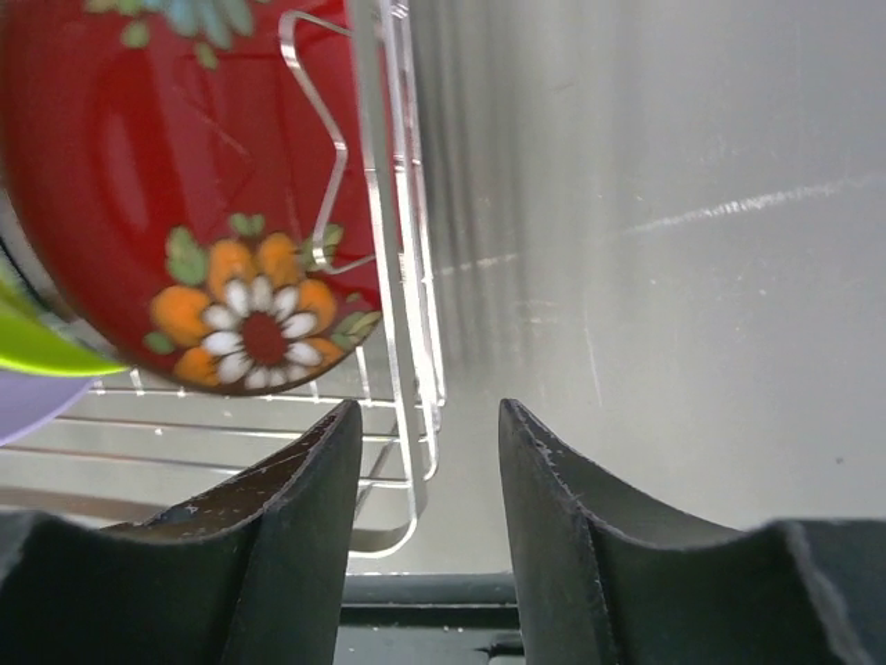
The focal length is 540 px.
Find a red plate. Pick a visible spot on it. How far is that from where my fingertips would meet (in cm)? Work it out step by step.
Where the fingertips would meet: pixel (429, 411), depth ≈ 14.9 cm
Red plate: pixel (170, 153), depth ≈ 17.6 cm
Ahead = object depth - fingertip depth = 17.6 - 14.9 = 2.7 cm
Right of the fingertips ≈ -8.5 cm
Down from the fingertips ≈ -8.0 cm
Distance = sqrt(ahead^2 + right^2 + down^2) = sqrt(2.7^2 + (-8.5)^2 + (-8.0)^2) = 12.0 cm
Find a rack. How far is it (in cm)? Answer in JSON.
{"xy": [398, 353], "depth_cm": 18.4}
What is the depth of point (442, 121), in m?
0.249
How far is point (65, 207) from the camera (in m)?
0.149
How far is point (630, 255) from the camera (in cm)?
24.4
